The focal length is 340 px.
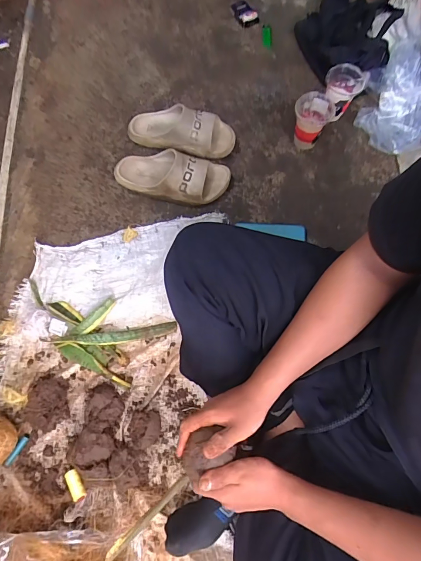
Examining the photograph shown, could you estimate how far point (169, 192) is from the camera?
842mm

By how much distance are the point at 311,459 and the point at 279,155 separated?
0.761m

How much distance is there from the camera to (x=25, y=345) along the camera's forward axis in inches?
30.09

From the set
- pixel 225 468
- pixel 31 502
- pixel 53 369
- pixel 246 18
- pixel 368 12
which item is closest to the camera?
pixel 225 468

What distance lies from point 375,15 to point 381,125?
0.380 metres

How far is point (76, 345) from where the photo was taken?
733 mm

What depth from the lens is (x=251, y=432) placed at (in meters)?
0.456

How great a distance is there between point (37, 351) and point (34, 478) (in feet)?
0.819

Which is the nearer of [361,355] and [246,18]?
[361,355]

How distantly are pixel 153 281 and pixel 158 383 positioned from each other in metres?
0.232

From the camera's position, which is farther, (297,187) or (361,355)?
(297,187)

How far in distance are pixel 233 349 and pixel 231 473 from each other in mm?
169

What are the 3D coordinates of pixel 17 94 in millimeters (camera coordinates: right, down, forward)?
(-559, -539, 986)

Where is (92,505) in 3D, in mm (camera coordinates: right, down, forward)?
(-223, 425, 642)

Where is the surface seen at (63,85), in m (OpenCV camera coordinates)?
(-0.434, -0.578, 1.005)

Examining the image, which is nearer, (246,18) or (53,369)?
(53,369)

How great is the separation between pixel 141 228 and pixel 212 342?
1.361 ft

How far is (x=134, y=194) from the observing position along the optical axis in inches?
34.81

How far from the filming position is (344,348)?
1.535ft

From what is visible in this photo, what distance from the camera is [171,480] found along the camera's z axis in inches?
25.28

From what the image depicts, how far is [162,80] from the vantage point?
1047 mm

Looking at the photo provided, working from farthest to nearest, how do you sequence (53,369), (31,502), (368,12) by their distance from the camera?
(368,12), (53,369), (31,502)

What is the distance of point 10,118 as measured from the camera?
3.186 feet
